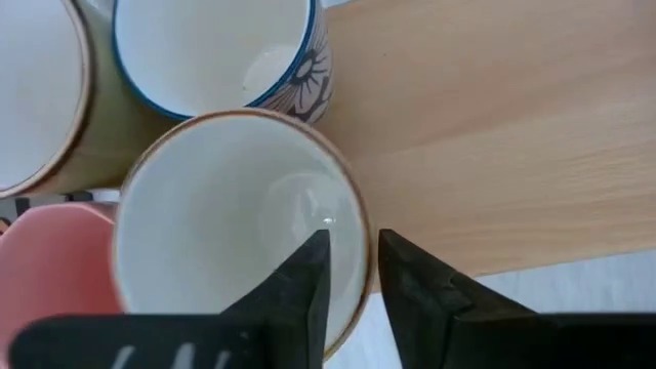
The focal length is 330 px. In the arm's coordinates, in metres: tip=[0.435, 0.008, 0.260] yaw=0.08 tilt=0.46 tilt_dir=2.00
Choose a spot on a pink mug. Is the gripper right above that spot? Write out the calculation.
Pink mug: at (56, 272)
Going straight down, the gripper lands at: (361, 245)
Gap right in the picture ≈ -0.155 m
Gap up in the picture ≈ -0.019 m
Picture right, in the arm's axes = (cos(yaw), sin(yaw)) = (cos(0.08), sin(0.08)) = (0.997, 0.080)
Picture up, in the arm's axes = (-sin(yaw), cos(yaw)) = (-0.080, 0.997)
Move = gap right × picture right + gap up × picture up = -0.155 × (0.997, 0.080) + (-0.019) × (-0.080, 0.997) = (-0.153, -0.031) m
New position = tip + move = (0.435, 0.008) + (-0.153, -0.031) = (0.282, -0.023) m
Length of the move = √((-0.153)² + (-0.031)²) = 0.156 m
Lined up (within 0.02 m)? 0.156 ≥ 0.02, so no
